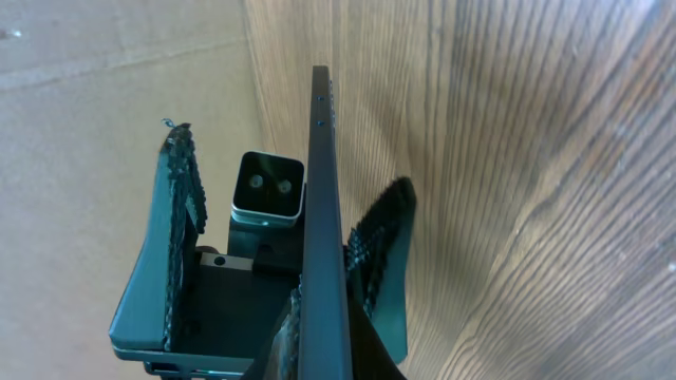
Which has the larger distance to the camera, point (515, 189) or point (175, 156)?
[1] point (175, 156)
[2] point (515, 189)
[2]
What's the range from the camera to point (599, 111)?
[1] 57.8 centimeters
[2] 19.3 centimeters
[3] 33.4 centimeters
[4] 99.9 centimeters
[2]
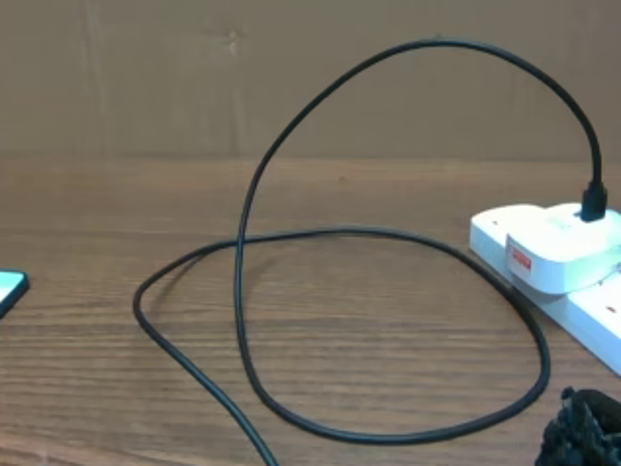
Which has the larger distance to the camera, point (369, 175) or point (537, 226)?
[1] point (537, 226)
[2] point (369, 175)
[2]
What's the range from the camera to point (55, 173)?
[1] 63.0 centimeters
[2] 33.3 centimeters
[1]
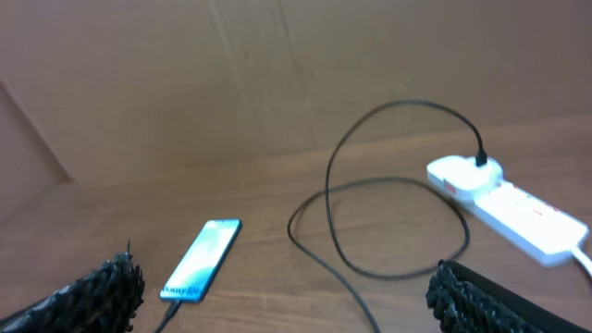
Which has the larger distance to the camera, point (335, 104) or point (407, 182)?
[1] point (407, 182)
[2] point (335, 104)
[2]
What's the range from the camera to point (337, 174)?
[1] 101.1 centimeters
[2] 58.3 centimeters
[2]
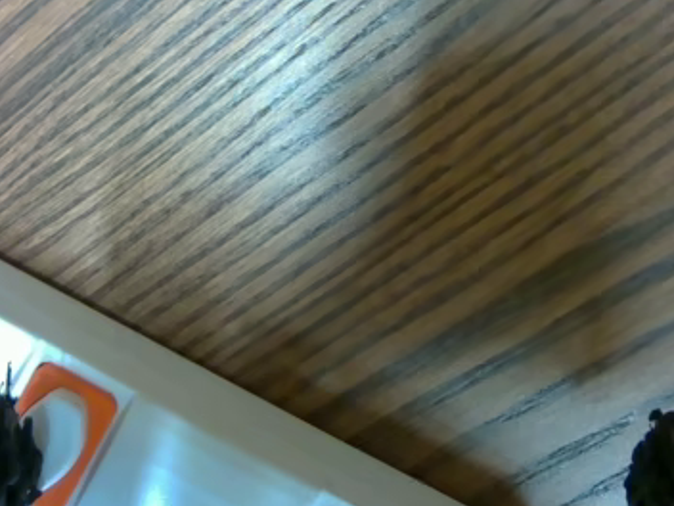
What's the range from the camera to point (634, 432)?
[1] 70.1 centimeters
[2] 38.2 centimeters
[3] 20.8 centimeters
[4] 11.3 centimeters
[4]
